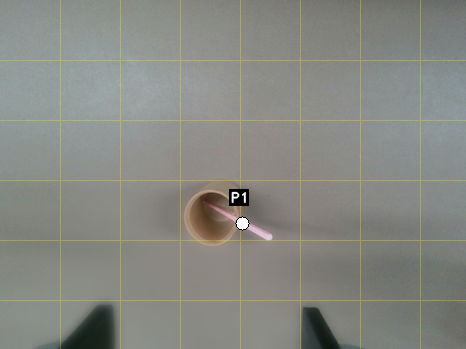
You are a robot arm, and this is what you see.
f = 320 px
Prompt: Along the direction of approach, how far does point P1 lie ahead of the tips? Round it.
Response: 27 centimetres

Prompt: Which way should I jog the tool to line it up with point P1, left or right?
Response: right

